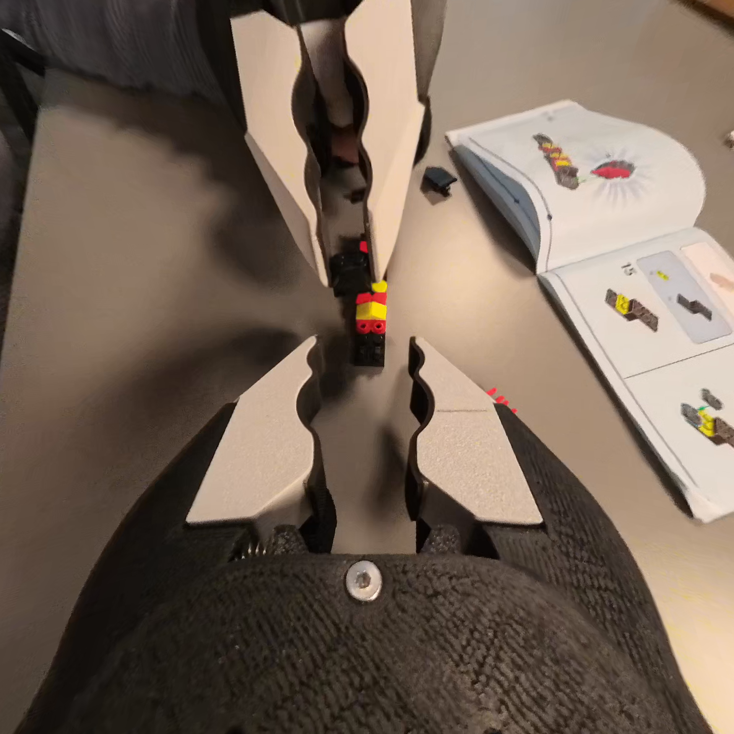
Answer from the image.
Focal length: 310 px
The picture puts the spot at pixel column 8, row 376 at a depth of 16.8 centimeters.
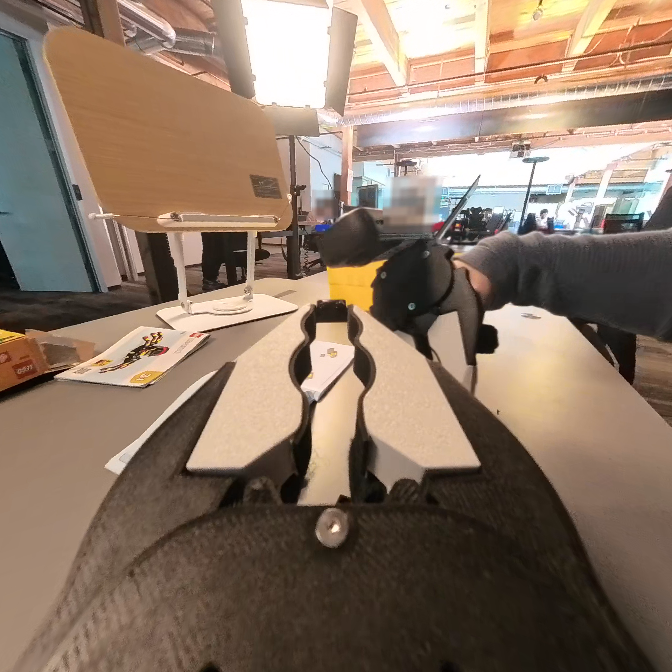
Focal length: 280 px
The picture puts the spot at pixel column 481, row 461 at a depth of 6.5 centimeters.
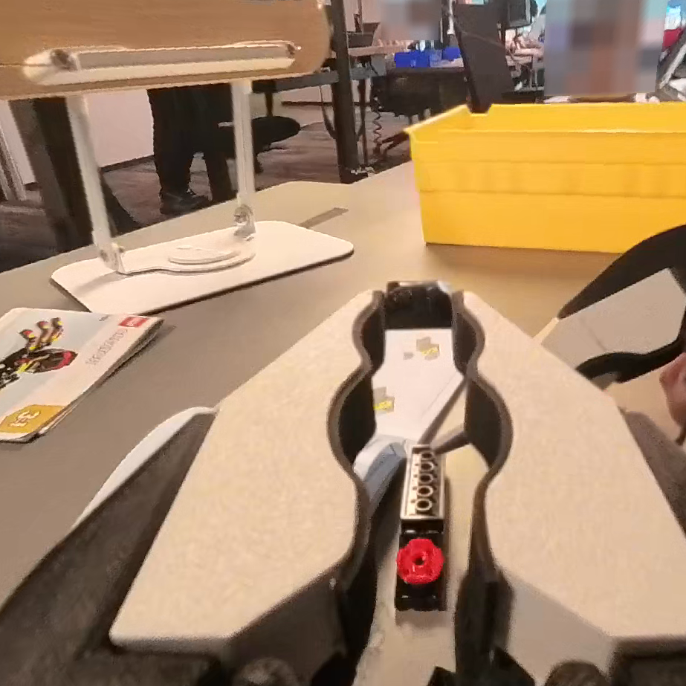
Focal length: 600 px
The picture puts the spot at pixel column 468, row 175 at a depth of 50.9 centimeters.
